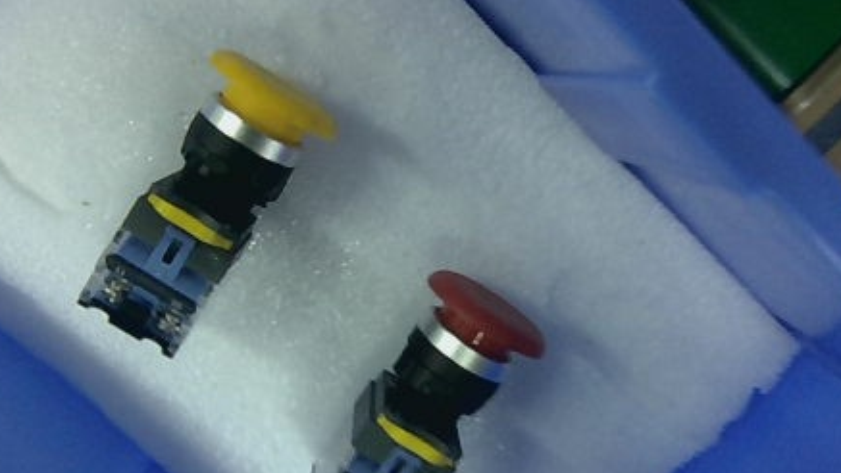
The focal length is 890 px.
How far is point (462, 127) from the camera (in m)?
0.260
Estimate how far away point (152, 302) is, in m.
0.239
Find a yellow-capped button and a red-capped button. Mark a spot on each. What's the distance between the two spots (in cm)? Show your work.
Yellow-capped button: at (272, 102), depth ≈ 23.3 cm
Red-capped button: at (476, 314), depth ≈ 24.7 cm
Gap across the image ≈ 7.8 cm
Depth gap = 24.7 − 23.3 = 1.4 cm
Straight-line distance = √(gap across the image² + depth gap²) = √(7.8² + 1.4²) = 7.9 cm
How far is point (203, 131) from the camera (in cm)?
23.6
